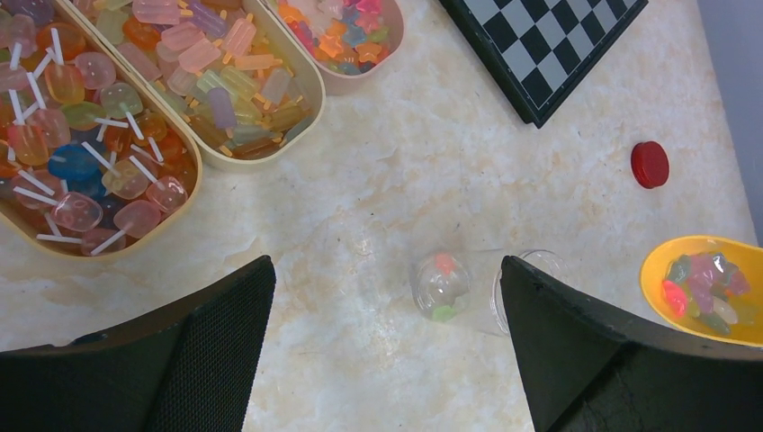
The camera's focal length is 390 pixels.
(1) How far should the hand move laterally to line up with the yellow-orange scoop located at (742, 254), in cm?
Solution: right 21.4
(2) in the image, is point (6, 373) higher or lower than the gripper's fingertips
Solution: lower
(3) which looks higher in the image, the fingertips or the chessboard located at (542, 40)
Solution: the chessboard located at (542, 40)
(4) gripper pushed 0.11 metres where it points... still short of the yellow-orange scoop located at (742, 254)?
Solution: no
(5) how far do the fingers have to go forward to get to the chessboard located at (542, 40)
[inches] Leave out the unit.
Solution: 13.7
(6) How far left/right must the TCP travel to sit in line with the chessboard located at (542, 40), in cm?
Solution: right 17.3
